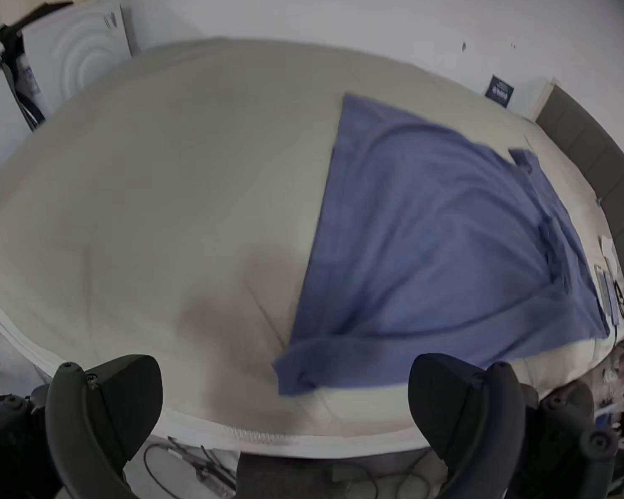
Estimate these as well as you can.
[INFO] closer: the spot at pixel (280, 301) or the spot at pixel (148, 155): spot at pixel (280, 301)
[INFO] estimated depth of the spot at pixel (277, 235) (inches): 10.9
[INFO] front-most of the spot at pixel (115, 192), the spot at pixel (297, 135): spot at pixel (115, 192)
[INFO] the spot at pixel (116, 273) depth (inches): 8.4
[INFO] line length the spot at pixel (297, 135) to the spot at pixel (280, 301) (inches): 12.2
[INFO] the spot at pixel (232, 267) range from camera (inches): 9.7
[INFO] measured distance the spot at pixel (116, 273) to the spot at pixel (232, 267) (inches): 5.7
